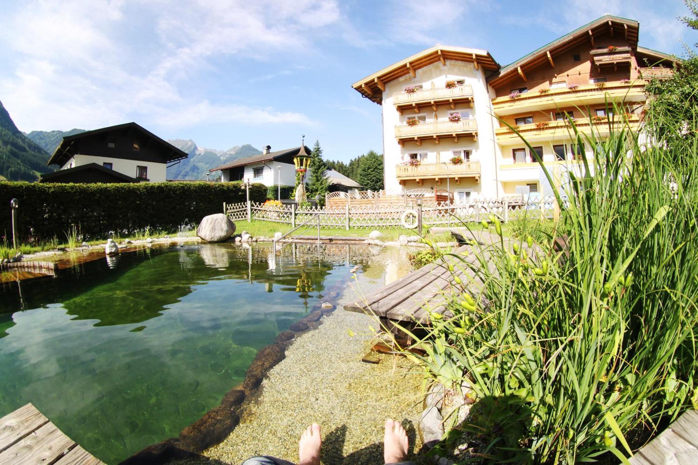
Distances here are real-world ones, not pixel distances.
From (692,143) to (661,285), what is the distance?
876 millimetres

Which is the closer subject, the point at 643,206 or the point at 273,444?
the point at 643,206

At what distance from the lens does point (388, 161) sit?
99.1 feet

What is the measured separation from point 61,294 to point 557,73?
31.7 m

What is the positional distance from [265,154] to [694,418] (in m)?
46.5

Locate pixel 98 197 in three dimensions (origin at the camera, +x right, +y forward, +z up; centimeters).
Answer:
(-1179, 1719, 165)

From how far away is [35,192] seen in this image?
14.8 metres

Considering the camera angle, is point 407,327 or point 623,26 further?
point 623,26

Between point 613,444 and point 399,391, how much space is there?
2463 millimetres

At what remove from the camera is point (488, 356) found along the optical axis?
1.69 metres

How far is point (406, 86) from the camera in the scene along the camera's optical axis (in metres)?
29.6

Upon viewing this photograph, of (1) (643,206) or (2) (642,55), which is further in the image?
(2) (642,55)

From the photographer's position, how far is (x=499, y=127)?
28.5 metres

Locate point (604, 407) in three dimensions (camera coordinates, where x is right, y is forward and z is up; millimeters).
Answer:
(918, 1309, -630)

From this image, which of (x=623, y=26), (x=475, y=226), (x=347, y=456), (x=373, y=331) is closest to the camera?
(x=373, y=331)

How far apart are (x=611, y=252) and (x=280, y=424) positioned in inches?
110

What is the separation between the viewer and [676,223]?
143cm

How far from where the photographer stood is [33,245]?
1412 centimetres

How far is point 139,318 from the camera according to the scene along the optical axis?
20.1 feet

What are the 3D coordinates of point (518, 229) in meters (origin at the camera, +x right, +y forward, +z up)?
(1.11, 2.39, 0.02)

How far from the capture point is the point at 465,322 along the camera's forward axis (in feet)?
5.79

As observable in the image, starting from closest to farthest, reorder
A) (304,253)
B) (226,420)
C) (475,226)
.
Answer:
(226,420), (304,253), (475,226)

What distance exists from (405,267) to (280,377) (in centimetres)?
629
